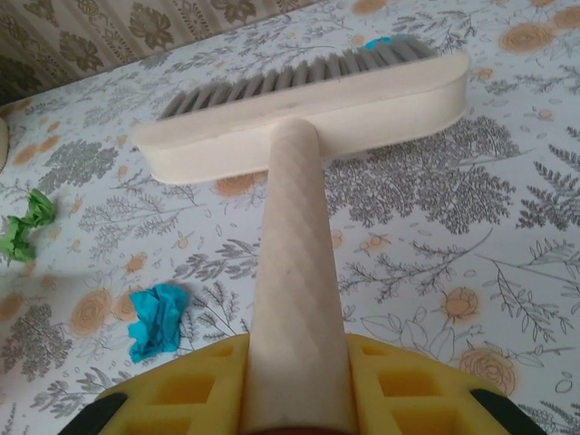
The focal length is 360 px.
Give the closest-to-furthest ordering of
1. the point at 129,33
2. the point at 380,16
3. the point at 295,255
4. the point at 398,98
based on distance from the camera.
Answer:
1. the point at 295,255
2. the point at 398,98
3. the point at 380,16
4. the point at 129,33

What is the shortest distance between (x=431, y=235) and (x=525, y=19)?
9.37 inches

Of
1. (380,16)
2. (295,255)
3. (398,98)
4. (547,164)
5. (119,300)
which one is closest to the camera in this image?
(295,255)

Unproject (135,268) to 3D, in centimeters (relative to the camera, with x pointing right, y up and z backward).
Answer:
(-13.9, -4.5, -31.1)

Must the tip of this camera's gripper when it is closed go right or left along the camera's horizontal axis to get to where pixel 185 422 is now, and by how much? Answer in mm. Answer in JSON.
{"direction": "left", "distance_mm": 20}

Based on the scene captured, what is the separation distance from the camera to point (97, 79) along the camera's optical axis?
1.800ft

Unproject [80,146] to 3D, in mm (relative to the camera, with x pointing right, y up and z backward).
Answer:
(-276, 92, -456)

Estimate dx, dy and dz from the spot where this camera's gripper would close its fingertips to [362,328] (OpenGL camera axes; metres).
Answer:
(0.043, -0.034, -0.128)

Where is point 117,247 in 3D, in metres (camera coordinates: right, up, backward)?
(-0.165, -0.029, -0.332)

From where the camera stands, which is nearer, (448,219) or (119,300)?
(448,219)

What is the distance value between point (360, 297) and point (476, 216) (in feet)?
0.313

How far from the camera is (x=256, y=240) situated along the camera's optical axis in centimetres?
28.4

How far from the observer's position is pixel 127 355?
0.266 metres

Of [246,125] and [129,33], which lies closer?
[246,125]

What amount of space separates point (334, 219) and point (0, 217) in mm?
420

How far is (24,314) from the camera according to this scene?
1.072 feet

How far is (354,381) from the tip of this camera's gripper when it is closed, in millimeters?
24

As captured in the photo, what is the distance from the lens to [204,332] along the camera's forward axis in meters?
0.256

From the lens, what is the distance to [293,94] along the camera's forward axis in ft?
0.510

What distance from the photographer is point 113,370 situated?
26.4cm

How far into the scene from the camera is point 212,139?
5.96 inches

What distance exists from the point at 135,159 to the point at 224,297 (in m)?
0.224

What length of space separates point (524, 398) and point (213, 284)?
0.208m

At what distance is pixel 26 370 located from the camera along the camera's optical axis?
0.290m

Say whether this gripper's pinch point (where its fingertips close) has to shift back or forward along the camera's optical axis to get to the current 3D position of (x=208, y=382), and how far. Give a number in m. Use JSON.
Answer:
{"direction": "back", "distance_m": 0.021}

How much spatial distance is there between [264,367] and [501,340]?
0.577 ft

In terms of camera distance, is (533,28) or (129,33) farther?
(129,33)
